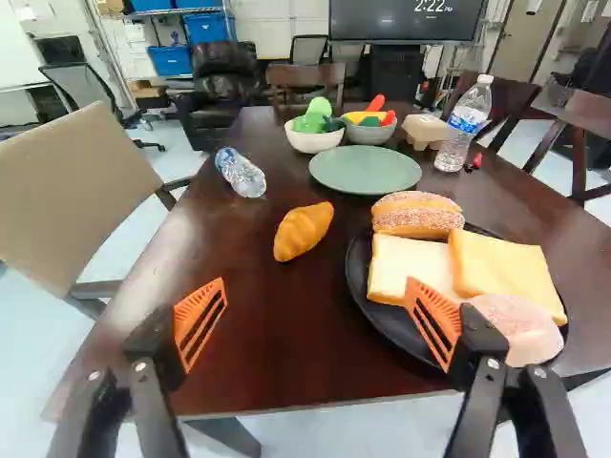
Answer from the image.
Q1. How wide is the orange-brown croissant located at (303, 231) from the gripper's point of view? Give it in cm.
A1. 6.6 centimetres

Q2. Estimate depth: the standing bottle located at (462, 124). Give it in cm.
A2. 47.0 centimetres

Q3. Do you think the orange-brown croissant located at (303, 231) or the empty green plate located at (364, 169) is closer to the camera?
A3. the orange-brown croissant

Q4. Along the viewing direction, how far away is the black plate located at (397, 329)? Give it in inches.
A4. 9.4 inches

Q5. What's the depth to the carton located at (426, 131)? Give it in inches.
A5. 23.8 inches

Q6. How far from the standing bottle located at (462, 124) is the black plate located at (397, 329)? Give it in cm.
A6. 46.2 centimetres

